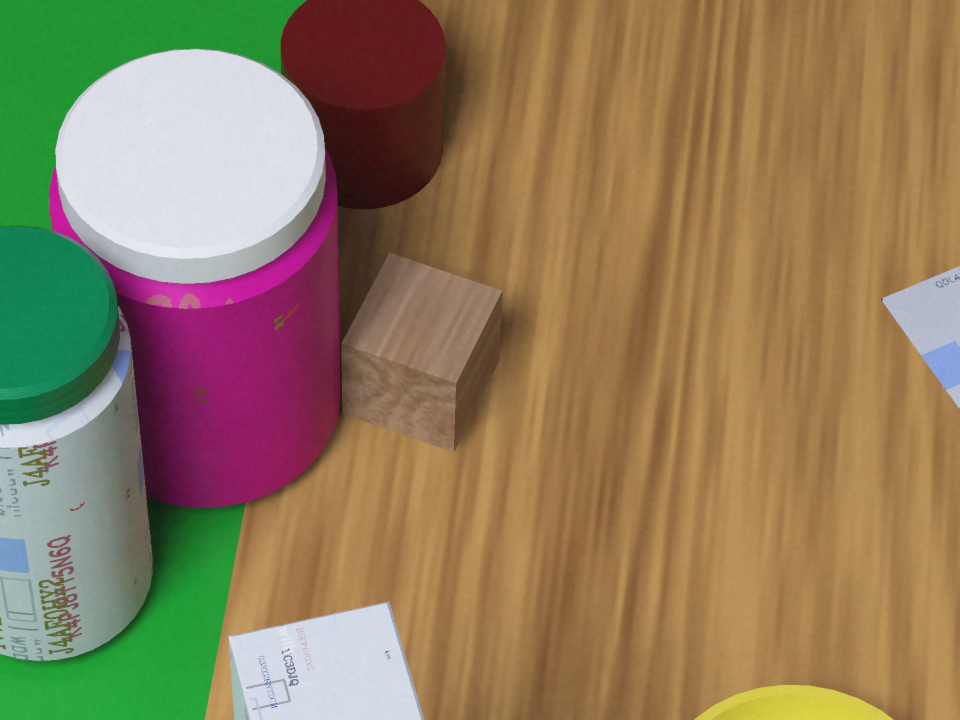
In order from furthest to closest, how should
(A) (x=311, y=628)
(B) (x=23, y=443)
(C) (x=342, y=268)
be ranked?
(C) (x=342, y=268)
(B) (x=23, y=443)
(A) (x=311, y=628)

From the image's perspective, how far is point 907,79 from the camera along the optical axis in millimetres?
1107

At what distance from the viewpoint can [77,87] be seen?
1.097 metres

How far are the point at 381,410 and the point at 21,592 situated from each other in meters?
0.133

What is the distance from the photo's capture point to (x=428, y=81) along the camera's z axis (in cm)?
103.8

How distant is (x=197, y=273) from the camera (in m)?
0.912

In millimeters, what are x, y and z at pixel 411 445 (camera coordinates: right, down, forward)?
(-20, 25, 1020)

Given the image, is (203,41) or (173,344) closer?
(173,344)

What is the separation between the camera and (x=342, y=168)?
3.462ft

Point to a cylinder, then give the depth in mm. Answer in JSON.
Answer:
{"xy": [371, 92], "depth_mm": 1035}

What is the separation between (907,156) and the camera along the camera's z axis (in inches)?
42.85

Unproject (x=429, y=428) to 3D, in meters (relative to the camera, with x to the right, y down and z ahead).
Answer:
(-0.015, 0.020, 1.014)

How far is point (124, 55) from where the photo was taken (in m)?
1.105

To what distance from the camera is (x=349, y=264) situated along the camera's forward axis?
1.058 m

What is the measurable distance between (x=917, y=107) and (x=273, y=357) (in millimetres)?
260

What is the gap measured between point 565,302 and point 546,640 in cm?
12.0

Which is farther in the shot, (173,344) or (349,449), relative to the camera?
(349,449)

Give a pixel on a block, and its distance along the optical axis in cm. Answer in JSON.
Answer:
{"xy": [421, 352], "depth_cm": 99.6}

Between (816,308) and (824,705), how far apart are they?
5.99 inches
